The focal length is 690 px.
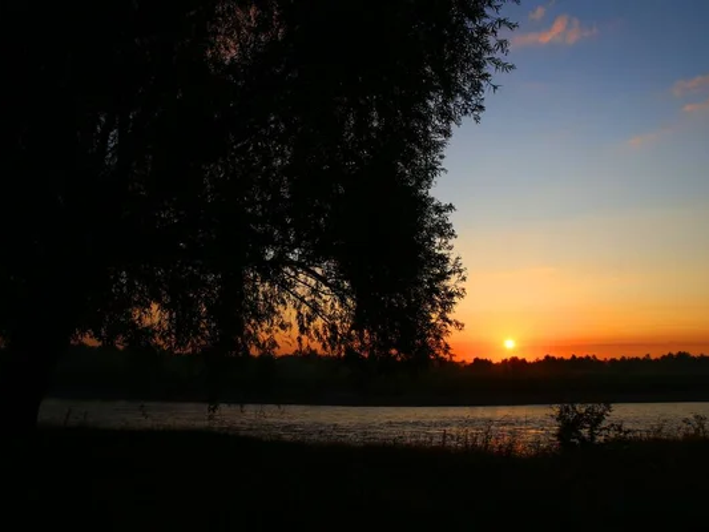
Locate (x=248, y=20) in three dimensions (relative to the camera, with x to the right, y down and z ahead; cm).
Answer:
(-228, -526, 1485)

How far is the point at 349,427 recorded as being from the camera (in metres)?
38.8

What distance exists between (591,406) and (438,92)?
9.86 m

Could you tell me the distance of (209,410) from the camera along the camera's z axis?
20.1 meters

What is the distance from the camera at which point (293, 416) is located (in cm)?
4953

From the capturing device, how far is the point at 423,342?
1765 cm

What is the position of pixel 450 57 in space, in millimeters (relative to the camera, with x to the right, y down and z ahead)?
(2152, -4675, 15498)

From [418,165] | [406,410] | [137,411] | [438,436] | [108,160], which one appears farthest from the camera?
[406,410]

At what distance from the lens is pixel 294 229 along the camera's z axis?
14.7 m

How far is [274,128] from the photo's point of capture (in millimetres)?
14530

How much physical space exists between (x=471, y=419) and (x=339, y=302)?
3550 centimetres

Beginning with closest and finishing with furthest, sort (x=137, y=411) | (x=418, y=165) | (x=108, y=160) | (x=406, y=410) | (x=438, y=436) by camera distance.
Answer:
(x=108, y=160)
(x=418, y=165)
(x=438, y=436)
(x=137, y=411)
(x=406, y=410)

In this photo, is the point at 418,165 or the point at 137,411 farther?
the point at 137,411

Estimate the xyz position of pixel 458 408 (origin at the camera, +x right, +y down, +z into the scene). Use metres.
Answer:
(10.63, 14.64, 70.62)

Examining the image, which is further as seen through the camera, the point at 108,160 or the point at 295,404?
the point at 295,404

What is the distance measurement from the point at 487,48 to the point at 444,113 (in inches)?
69.2

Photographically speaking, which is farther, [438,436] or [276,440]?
[438,436]

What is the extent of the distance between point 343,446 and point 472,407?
61.0 m

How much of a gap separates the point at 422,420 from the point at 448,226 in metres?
32.2

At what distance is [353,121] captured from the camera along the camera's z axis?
50.2ft

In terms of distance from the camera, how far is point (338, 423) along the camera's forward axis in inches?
1679

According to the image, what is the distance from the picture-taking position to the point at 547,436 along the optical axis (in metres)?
30.3

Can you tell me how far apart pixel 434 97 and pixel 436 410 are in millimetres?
54872
